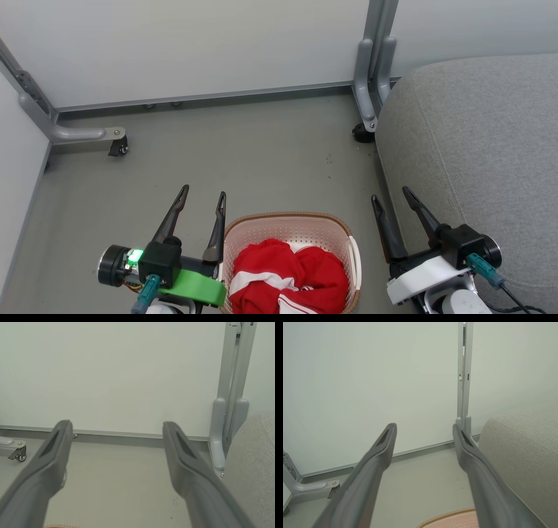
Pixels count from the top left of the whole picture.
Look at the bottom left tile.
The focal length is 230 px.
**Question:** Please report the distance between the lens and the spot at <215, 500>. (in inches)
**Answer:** 3in

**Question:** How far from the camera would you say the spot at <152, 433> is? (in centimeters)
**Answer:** 90cm

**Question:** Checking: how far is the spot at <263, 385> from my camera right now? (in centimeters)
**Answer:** 74cm

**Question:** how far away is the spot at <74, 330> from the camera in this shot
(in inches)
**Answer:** 29in

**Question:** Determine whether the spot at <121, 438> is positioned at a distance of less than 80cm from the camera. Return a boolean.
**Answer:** False

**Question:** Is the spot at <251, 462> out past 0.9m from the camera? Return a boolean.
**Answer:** False

